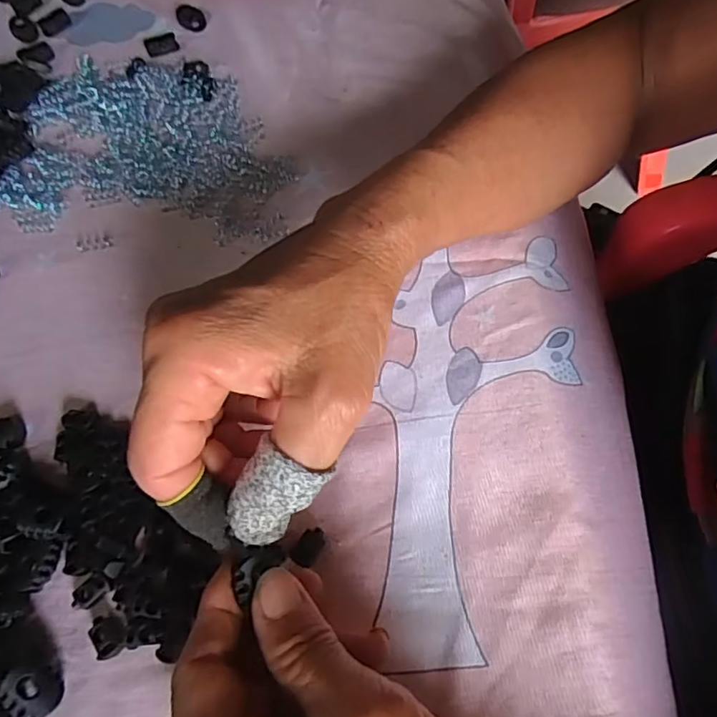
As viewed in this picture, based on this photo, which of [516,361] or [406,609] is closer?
[406,609]

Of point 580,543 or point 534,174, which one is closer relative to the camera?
point 580,543

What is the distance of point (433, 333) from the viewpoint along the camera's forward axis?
0.905ft

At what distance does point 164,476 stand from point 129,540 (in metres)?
0.07

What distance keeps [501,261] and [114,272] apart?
209mm

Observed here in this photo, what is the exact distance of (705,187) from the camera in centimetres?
30.7

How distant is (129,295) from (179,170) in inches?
3.35

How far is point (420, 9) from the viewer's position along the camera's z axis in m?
0.38

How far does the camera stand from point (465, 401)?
25.6cm

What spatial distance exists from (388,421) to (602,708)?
0.438 ft

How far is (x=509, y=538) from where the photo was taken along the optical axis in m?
0.23

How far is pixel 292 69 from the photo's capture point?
37.4cm

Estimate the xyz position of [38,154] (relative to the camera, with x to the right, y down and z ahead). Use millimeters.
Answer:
(-196, -126, 360)

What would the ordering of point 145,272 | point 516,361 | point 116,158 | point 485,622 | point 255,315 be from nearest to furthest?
point 255,315 → point 485,622 → point 516,361 → point 145,272 → point 116,158

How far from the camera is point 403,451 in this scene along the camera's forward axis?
0.821 feet

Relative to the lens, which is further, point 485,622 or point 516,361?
point 516,361

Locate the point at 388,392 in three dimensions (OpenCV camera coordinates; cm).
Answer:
(1.5, 1.5, 26.4)

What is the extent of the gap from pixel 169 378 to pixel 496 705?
163mm

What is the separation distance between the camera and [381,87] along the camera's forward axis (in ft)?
1.17

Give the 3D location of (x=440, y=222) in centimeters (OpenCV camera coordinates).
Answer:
(3.5, -5.7, 23.3)

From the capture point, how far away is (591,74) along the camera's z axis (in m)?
0.27

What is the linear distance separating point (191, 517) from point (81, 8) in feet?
1.39

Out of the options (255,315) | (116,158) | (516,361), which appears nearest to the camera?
(255,315)
